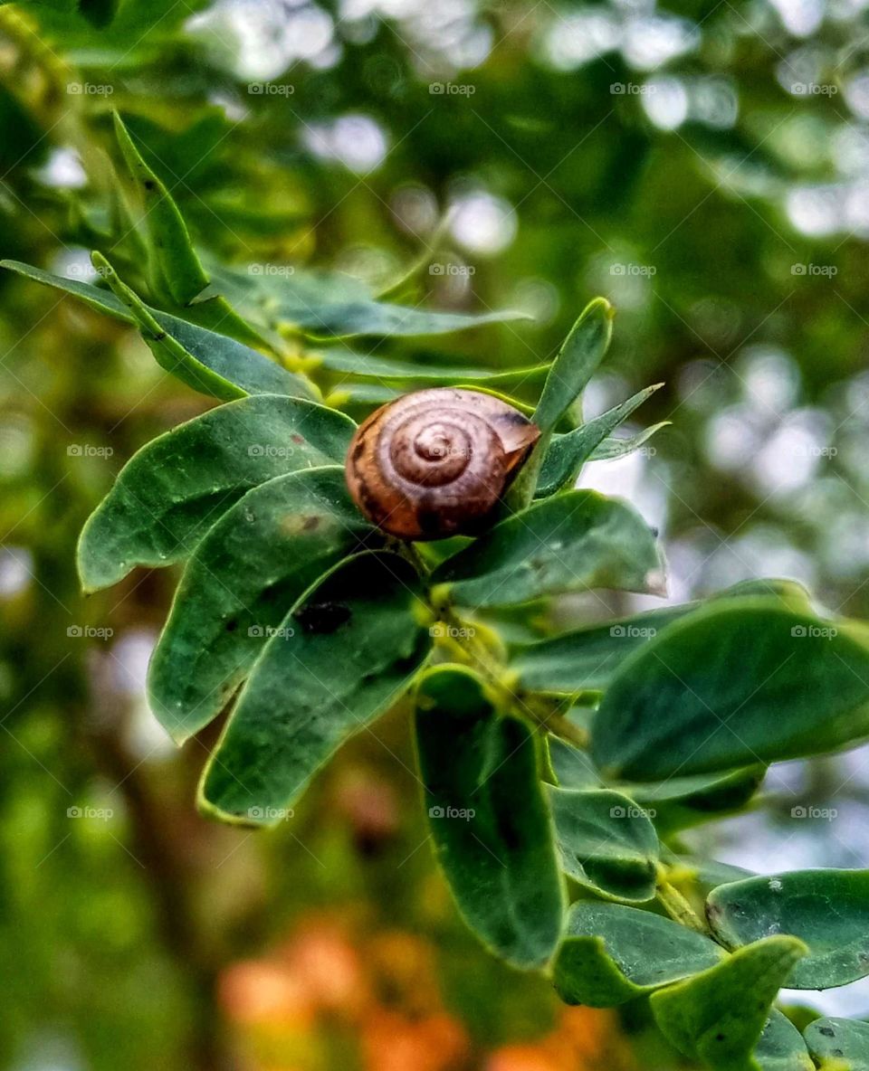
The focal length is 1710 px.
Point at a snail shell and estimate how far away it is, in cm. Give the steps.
Location: (436, 460)
Opposite edges: (353, 495), (535, 424)
Size in the image = √((535 − 353)² + (495 − 424)²) = 195 px
True size ≈ 1.6 cm
Distance = focal length × true size / size in the image = 1710 × 1.6 / 195 = 14.0 cm
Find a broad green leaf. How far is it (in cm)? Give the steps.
Location: (330, 307)
Opposite edges: (211, 287), (526, 316)
Size in the image = √((526 − 211)² + (316 − 287)²) = 316 px
True size ≈ 3.5 cm
Distance = focal length × true size / size in the image = 1710 × 3.5 / 316 = 18.9 cm
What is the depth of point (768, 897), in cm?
14.8
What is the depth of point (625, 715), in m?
0.13
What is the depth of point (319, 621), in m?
0.13
